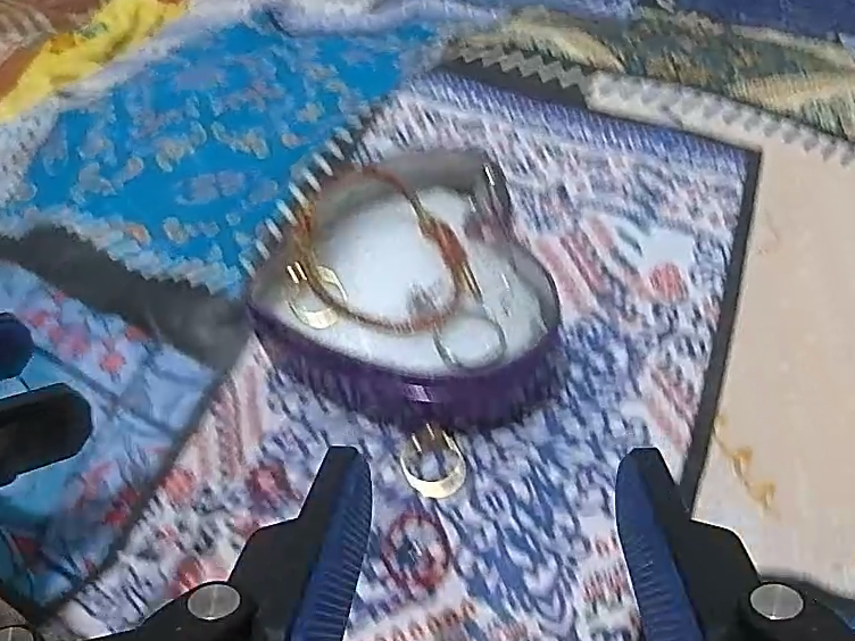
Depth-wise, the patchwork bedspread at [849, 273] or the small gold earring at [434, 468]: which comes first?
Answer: Looks like the small gold earring.
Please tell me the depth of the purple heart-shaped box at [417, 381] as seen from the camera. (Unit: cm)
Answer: Approximately 20.1 centimeters.
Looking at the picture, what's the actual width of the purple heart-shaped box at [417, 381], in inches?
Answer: Around 3.8 inches across.
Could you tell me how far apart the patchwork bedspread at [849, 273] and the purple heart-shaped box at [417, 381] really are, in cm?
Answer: About 17.8 centimeters, straight-line.
